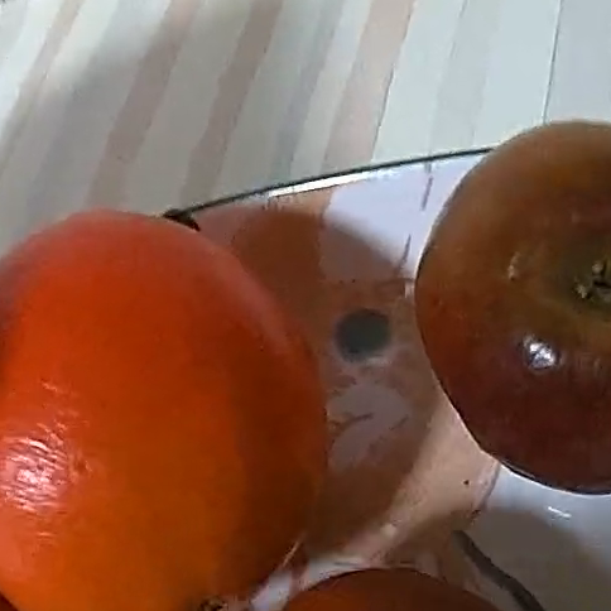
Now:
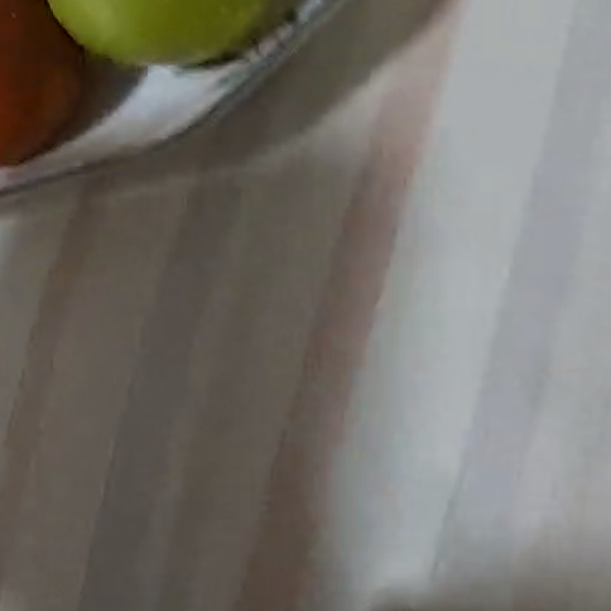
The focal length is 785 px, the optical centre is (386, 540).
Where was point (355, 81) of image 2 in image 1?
out of view
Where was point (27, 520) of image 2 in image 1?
out of view
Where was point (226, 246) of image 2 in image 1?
out of view
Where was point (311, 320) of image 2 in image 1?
out of view
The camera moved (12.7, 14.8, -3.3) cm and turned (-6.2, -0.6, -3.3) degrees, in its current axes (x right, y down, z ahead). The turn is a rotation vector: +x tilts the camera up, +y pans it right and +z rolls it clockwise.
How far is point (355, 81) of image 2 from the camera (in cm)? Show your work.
Match in image 1: out of view, so can't triangulate
Estimated depth ≈ 17.1 cm
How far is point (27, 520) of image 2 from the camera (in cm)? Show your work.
Match in image 1: out of view, so can't triangulate
Estimated depth ≈ 19.4 cm
